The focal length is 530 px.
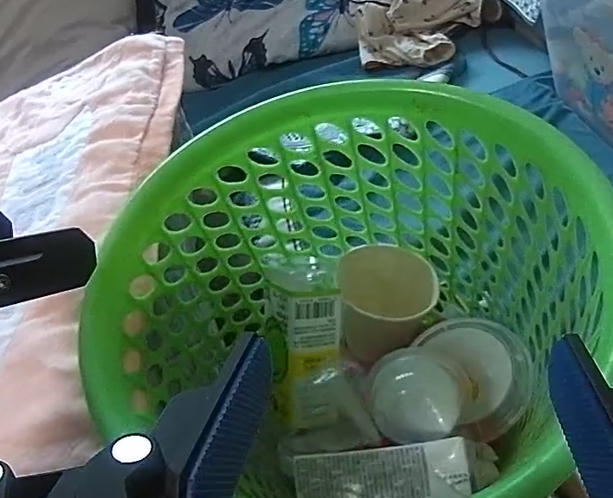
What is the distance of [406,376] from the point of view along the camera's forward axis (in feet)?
1.056

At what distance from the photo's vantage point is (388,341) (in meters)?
0.360

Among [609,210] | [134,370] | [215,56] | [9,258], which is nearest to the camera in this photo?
[9,258]

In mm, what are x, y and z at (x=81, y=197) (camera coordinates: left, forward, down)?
(162, 356, -33)

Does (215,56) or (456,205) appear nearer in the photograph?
(456,205)

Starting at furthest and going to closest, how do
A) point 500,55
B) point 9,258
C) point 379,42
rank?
point 379,42, point 500,55, point 9,258

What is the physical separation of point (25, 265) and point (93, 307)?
113 millimetres

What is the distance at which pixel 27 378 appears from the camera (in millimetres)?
258

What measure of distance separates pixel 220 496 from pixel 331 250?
1.029 feet

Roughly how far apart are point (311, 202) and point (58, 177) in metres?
0.208

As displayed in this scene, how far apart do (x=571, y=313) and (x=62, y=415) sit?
26.5 centimetres

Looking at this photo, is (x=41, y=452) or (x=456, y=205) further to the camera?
(x=456, y=205)

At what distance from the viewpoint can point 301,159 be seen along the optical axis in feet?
1.118

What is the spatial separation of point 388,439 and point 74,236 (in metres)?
0.228

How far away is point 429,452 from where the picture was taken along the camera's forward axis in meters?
0.285

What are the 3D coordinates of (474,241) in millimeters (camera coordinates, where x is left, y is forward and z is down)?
(-112, 347, -5)

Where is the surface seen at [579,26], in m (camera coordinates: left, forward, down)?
(-0.329, 0.553, -0.275)

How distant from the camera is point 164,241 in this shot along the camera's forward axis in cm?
30.1

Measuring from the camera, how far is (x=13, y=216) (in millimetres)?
383

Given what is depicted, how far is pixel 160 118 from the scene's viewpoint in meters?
0.419

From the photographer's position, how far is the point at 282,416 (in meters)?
0.357

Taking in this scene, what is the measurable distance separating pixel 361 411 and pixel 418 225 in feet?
0.449

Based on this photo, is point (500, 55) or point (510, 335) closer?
point (510, 335)
